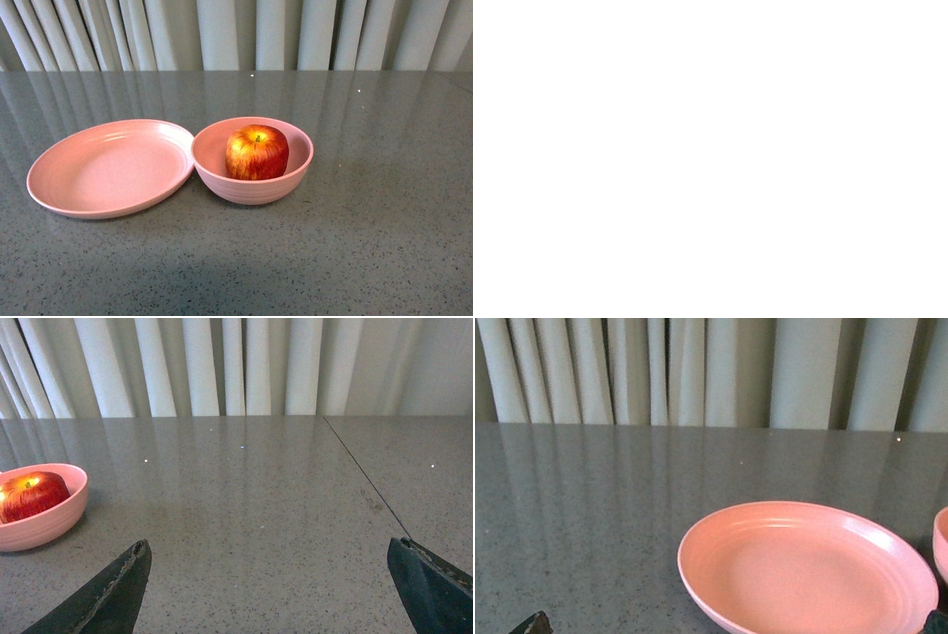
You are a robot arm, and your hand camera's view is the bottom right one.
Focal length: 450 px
1. Please tell me the depth of the plate at (807, 577) as seen from the camera. Use cm.
Depth: 36cm.
2. The plate at (807, 577) - right of the hand or not? Reply YES or NO.
YES
